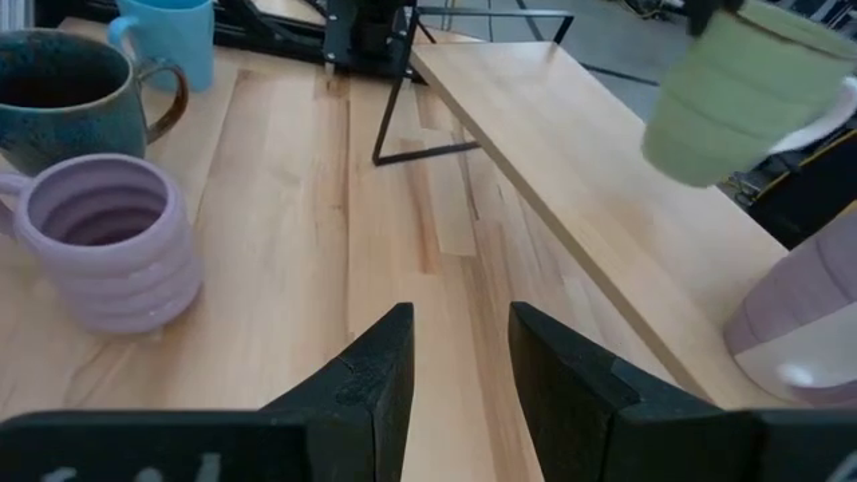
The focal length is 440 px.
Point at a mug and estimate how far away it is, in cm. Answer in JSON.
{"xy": [730, 99], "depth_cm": 26.3}
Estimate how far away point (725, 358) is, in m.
0.266
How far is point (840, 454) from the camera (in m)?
0.036
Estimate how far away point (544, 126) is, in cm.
37.2
